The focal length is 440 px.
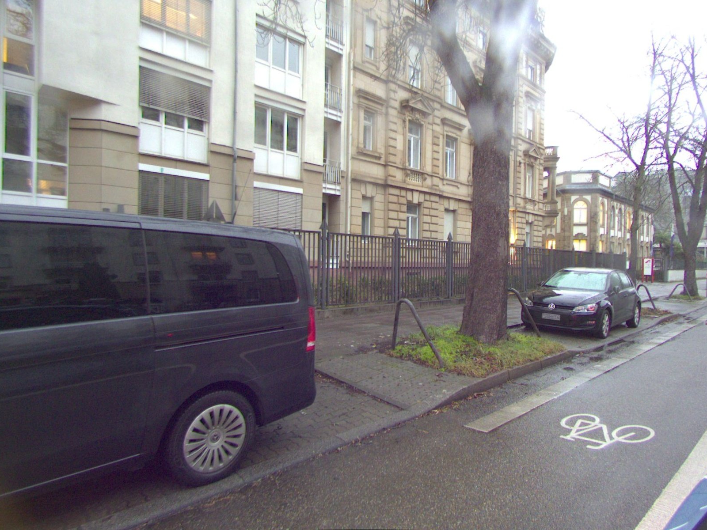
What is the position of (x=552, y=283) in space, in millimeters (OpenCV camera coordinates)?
(4773, 422, 10358)

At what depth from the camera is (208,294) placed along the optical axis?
3096mm

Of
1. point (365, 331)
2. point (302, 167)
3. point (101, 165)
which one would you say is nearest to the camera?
point (365, 331)

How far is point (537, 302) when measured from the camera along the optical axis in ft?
31.6

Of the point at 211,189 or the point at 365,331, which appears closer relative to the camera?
the point at 365,331

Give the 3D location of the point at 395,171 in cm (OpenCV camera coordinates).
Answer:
(195, -420, 2025)

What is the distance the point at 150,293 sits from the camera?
2.85 m

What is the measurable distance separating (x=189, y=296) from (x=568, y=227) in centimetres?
4246

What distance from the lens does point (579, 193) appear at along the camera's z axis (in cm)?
3956

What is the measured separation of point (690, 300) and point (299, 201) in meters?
17.0

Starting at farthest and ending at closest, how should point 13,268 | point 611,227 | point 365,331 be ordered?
point 611,227 → point 365,331 → point 13,268

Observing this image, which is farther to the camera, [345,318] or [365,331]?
[345,318]

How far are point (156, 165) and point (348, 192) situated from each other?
25.4 feet

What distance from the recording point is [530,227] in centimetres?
3015

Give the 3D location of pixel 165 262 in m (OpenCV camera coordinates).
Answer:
(-1.24, -0.02, 2.93)

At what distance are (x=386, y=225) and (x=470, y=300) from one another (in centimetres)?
1299

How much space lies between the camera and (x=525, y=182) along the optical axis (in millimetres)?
29145

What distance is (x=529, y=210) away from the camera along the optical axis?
29357 millimetres

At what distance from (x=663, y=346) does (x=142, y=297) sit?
905 centimetres

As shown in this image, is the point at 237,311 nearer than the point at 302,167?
Yes

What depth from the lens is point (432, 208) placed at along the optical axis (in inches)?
874

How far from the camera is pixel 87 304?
258 centimetres

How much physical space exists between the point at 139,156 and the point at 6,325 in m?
12.0
